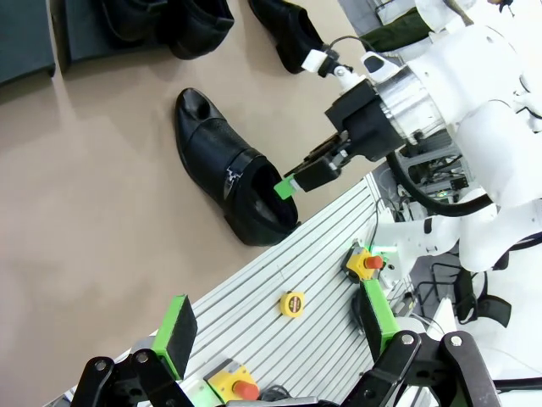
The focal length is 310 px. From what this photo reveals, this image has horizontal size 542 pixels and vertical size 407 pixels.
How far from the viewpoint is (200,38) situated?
347 mm

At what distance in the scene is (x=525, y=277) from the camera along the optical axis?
250.6cm

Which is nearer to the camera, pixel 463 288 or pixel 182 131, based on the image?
pixel 182 131

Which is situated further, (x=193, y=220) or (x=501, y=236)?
(x=501, y=236)

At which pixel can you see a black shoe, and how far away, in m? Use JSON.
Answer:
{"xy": [222, 165], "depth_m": 0.420}

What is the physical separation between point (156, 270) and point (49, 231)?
6.15 inches

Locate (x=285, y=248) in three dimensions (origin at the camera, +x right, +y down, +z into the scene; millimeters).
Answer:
(32, 97, 734)

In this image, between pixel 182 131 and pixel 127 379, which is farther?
pixel 182 131

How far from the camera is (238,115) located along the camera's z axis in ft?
1.744

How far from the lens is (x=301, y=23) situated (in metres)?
0.570

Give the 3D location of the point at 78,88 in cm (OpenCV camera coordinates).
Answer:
(-27.7, -17.1, 35.3)

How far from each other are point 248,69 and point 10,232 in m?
0.501

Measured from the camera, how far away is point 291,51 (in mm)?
596

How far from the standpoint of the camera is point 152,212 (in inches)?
16.03

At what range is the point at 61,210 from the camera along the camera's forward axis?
32.6 centimetres

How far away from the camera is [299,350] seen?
714 mm

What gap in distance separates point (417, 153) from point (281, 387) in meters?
2.563

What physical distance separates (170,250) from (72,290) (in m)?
0.151
